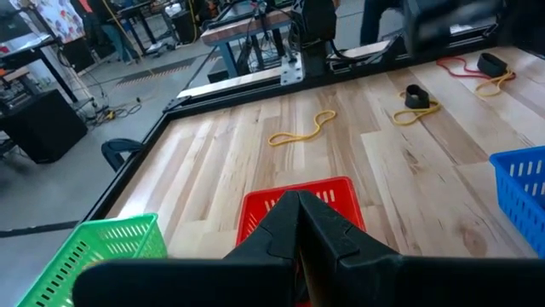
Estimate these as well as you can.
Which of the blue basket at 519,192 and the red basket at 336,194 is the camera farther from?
the red basket

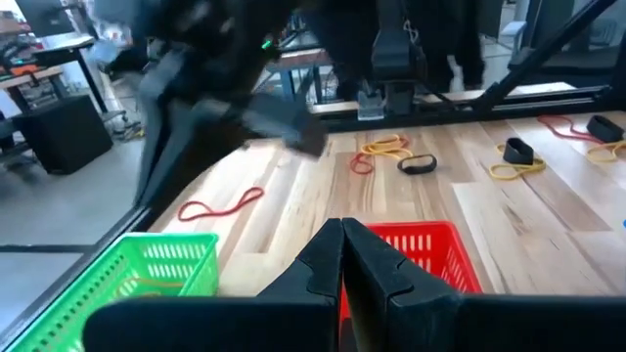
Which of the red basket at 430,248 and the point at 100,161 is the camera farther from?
the point at 100,161

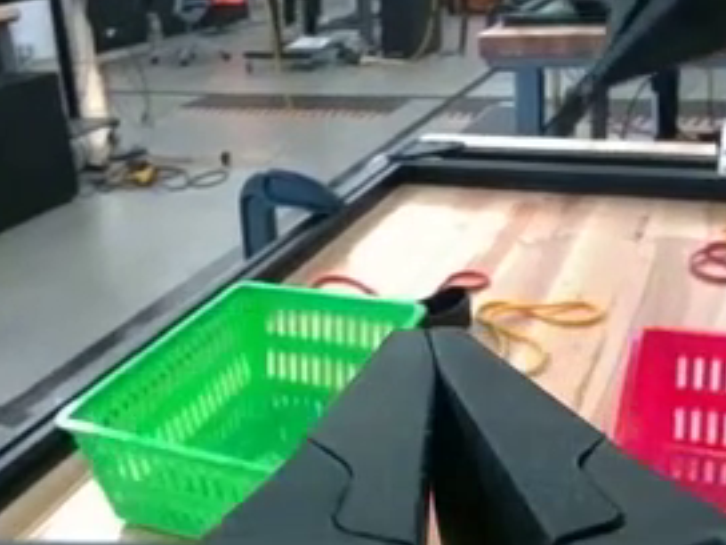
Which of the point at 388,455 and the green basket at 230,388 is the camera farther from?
the green basket at 230,388

